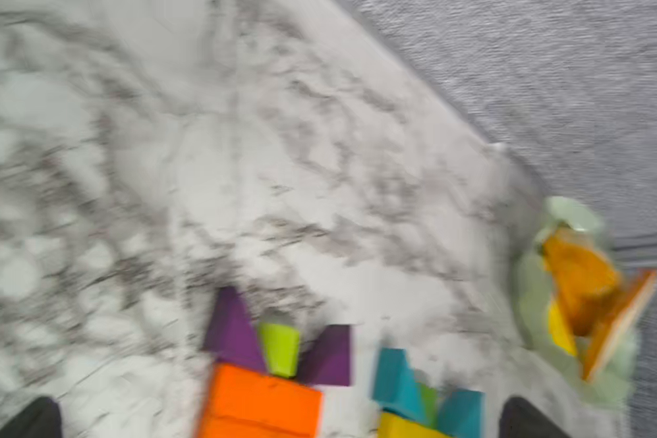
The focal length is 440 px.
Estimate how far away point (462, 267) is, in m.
0.475
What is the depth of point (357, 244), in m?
0.393
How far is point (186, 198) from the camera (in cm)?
30.9
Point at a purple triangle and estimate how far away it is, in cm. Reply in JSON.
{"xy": [228, 336], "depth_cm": 27.6}
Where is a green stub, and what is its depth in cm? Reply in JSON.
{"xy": [281, 339], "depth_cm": 30.8}
